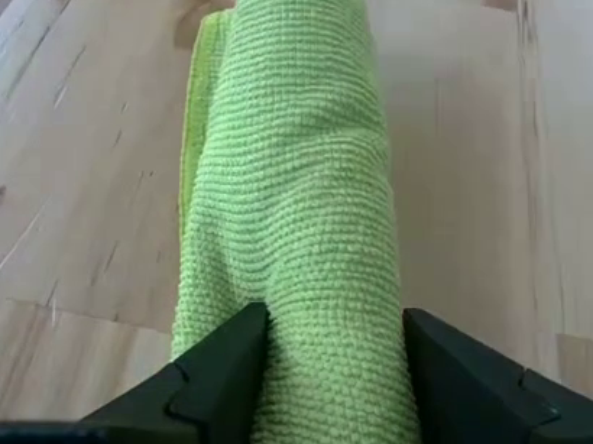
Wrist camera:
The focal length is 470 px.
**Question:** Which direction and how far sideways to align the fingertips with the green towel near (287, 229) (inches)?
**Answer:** Left by 0.5 inches

